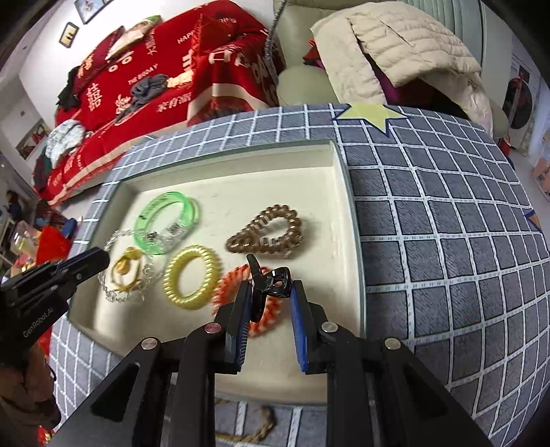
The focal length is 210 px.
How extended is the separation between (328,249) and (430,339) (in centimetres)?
11.3

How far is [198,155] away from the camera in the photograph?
0.921 feet

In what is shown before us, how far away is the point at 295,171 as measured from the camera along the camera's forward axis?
0.707ft

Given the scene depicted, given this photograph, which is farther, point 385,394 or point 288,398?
point 288,398

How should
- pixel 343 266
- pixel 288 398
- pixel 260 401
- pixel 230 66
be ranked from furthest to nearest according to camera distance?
pixel 230 66 → pixel 343 266 → pixel 288 398 → pixel 260 401

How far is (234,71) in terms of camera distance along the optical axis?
1.971ft

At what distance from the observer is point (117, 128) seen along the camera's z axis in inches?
35.12

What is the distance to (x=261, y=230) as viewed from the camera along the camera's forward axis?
0.607ft

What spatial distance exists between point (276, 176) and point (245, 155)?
0.04m

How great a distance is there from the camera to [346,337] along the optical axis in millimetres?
68

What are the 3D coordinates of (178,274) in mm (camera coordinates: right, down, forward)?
(-83, 36, 178)

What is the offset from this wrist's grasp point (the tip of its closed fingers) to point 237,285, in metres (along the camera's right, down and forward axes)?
(-0.025, 0.002, 0.028)

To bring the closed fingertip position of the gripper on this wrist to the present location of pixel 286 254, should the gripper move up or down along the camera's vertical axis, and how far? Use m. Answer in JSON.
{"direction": "up", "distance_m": 0.021}

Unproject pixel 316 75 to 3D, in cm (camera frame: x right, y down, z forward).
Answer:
(14.1, -47.1, 48.2)

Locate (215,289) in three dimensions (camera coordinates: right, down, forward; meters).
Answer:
(-0.041, 0.041, 0.154)

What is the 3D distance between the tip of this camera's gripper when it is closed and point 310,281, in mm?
39

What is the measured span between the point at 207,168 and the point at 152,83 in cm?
129.5

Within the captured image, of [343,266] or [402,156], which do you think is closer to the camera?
[343,266]

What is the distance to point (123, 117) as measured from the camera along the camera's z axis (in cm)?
93.2

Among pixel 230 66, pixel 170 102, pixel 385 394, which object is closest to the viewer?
pixel 385 394

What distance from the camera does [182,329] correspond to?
0.15 metres

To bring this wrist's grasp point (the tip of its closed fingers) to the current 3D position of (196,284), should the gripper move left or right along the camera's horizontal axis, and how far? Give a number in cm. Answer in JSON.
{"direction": "left", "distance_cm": 6.3}

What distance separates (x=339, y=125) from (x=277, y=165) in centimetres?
11.9

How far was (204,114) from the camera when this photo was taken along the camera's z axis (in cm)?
73.5

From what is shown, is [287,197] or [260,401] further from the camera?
[287,197]

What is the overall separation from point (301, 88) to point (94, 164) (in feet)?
4.58

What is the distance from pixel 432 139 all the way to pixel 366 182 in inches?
5.99
